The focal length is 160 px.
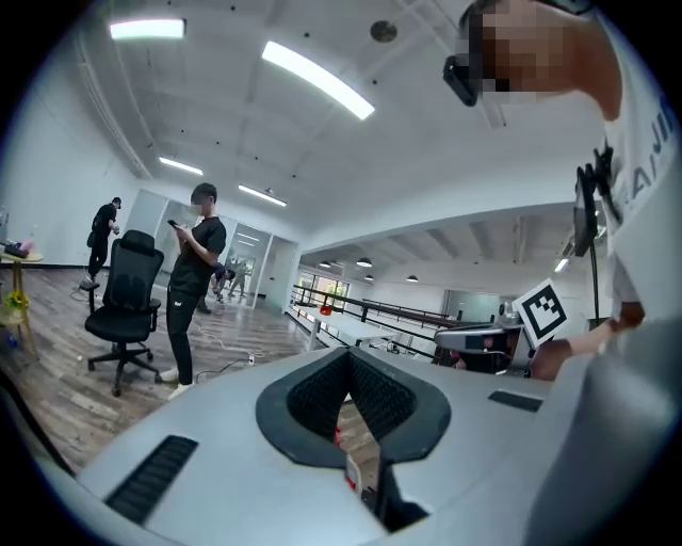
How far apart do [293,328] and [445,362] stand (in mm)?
3082

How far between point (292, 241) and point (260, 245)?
1.005m

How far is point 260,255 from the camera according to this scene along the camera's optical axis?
178.56 inches

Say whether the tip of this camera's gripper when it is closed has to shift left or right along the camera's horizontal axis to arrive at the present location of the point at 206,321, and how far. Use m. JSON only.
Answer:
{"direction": "left", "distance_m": 2.382}

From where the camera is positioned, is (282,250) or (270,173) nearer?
(270,173)

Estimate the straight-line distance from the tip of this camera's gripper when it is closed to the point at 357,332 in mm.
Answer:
1326

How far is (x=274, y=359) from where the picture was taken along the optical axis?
1821 mm

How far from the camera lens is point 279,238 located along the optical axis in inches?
188.33

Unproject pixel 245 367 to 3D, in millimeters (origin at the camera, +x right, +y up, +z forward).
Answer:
(-1071, -1051, 1441)

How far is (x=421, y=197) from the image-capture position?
1974 millimetres

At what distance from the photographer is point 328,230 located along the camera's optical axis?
410.1 cm

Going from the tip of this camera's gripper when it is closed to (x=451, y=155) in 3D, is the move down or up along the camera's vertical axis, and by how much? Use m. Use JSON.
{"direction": "up", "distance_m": 1.633}

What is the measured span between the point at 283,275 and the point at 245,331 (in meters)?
2.719

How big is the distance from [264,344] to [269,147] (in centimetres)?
392.3

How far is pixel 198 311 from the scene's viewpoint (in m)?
2.470

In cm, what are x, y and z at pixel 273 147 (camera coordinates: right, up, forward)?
(-153.7, 269.1, 283.2)

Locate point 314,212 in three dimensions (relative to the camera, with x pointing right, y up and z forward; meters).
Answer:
(-0.983, 1.979, 5.221)

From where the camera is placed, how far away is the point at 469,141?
143.8 cm

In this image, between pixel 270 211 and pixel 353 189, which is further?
pixel 270 211

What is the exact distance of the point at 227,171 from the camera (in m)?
3.448

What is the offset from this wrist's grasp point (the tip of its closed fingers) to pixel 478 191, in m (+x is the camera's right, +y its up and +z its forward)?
(1.456, 0.920, 1.226)

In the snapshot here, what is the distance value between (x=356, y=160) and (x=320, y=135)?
0.883 metres

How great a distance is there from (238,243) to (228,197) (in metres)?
1.329

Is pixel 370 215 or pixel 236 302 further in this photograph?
pixel 236 302

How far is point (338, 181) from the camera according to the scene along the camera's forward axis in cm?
371.4

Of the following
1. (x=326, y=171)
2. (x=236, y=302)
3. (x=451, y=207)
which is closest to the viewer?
(x=451, y=207)

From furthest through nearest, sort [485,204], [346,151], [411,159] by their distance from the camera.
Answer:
[346,151] → [411,159] → [485,204]
